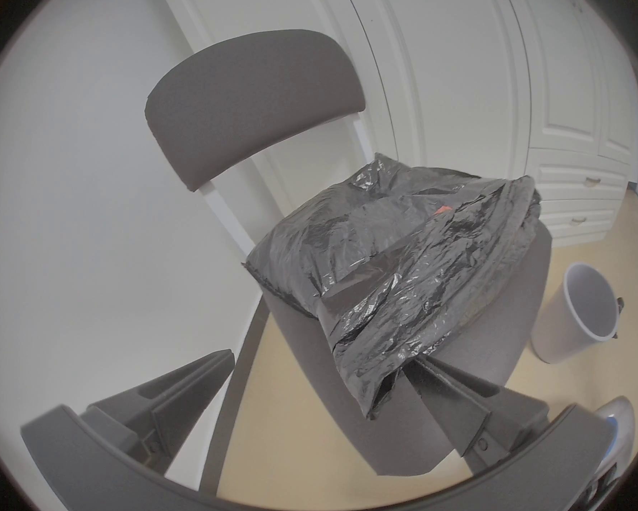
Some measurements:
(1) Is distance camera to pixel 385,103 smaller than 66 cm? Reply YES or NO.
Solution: YES.
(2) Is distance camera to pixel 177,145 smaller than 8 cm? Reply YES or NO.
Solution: NO.
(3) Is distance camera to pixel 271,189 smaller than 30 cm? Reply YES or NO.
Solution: NO.
